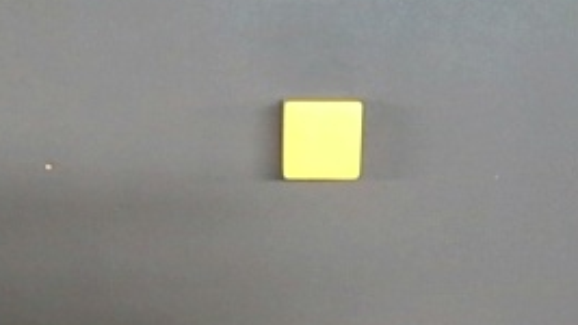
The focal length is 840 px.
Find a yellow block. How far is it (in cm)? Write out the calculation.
Pixel: (321, 128)
Edge pixels: (322, 100), (322, 178)
Size in pixels = 178 - 100 = 78 px
Real size ≈ 5.0 cm
Depth = focal length * real size / size in pixels = 840 * 5.0 / 78 = 53.8 cm
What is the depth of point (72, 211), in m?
0.603
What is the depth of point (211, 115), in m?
0.580
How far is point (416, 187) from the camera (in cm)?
58.4
